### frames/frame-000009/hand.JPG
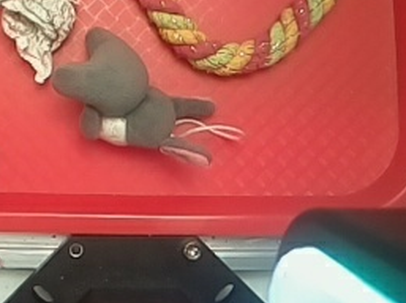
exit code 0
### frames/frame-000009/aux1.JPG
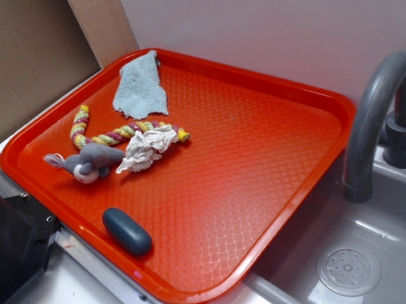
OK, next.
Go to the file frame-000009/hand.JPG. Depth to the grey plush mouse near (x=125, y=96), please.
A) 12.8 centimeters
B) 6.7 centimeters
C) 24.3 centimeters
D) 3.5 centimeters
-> C
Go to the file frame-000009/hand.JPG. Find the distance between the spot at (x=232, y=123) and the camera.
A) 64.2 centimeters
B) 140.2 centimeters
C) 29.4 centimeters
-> C
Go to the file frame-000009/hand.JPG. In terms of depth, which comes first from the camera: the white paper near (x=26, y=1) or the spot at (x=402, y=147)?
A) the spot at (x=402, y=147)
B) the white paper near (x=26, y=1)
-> B
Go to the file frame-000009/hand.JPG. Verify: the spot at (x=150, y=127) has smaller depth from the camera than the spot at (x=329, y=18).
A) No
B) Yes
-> B
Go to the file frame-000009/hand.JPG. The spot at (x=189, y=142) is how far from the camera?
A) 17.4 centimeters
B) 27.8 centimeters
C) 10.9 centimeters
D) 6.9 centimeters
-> B
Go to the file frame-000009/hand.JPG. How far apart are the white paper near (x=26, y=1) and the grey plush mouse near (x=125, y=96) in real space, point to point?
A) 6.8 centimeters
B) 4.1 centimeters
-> A
